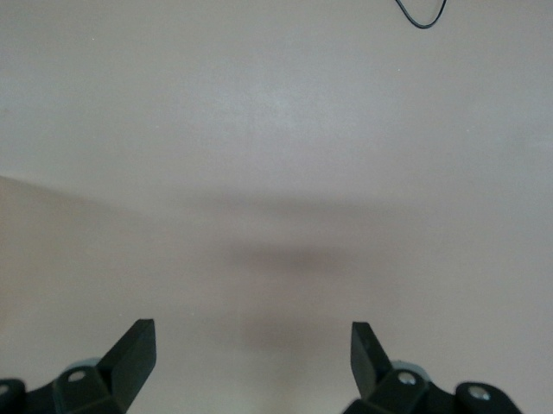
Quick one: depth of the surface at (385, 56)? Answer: 0.536 m
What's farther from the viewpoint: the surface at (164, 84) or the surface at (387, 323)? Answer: the surface at (387, 323)
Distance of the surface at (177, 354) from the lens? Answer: 0.614 m
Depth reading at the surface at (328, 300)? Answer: 0.605 m
